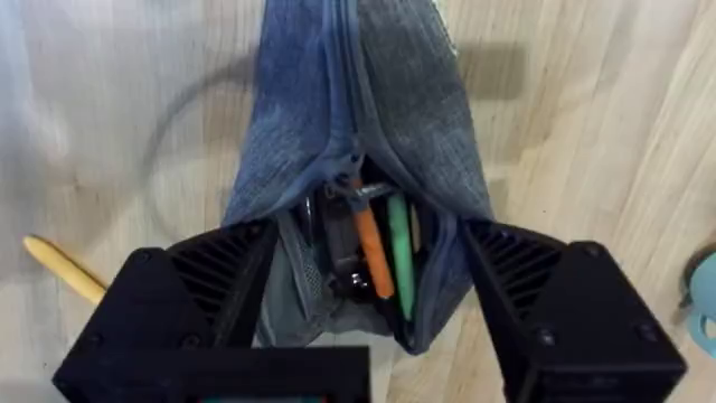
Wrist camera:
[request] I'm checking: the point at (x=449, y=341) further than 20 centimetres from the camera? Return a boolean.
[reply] true
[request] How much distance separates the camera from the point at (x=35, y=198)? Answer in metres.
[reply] 0.248 metres
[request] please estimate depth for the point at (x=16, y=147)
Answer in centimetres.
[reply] 23.7 centimetres
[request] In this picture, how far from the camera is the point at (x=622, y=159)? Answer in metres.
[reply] 0.263 metres
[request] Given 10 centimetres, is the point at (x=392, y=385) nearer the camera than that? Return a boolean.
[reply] false
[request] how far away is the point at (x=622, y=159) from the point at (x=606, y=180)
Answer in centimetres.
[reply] 1.6 centimetres
